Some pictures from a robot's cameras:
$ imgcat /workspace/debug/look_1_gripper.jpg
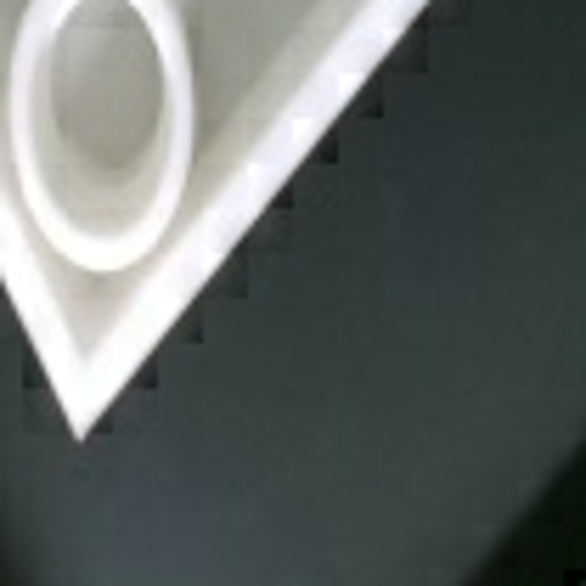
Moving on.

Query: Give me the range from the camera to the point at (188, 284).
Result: 0.157 m
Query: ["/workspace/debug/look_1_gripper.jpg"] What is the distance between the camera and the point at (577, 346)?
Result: 0.203 m
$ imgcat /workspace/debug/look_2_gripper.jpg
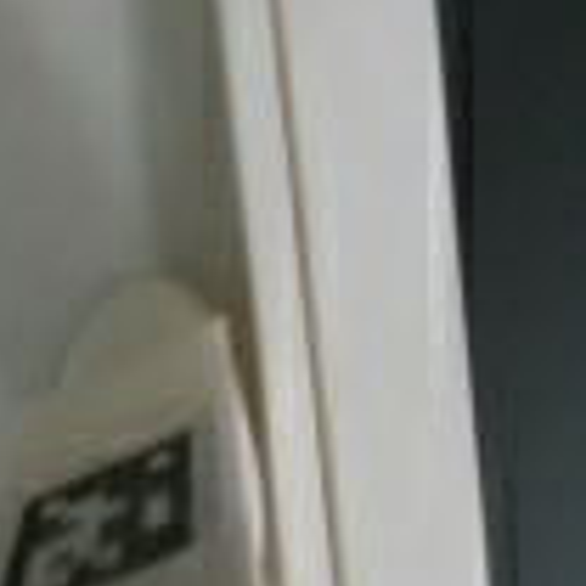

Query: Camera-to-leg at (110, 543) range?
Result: 0.089 m
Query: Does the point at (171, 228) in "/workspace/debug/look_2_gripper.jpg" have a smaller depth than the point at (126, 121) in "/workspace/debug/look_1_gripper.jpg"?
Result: yes
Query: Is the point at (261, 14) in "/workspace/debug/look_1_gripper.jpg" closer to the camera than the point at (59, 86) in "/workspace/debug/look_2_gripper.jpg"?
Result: no
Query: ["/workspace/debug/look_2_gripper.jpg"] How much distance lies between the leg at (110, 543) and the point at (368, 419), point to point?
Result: 0.051 m
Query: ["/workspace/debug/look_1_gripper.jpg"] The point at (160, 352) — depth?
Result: 0.189 m
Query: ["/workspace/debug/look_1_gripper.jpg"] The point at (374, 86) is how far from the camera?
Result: 0.187 m
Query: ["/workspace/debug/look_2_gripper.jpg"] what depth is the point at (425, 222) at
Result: 0.128 m
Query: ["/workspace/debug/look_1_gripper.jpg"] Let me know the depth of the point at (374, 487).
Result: 0.201 m
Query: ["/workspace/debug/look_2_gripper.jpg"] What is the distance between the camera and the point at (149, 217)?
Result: 0.147 m
